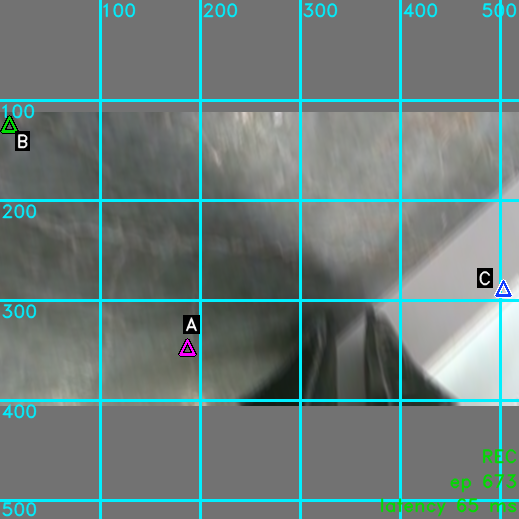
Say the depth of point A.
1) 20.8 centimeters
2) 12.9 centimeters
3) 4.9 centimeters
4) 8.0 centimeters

2

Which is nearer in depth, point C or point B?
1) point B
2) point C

1

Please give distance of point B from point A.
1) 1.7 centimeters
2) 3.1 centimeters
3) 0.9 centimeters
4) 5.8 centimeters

4

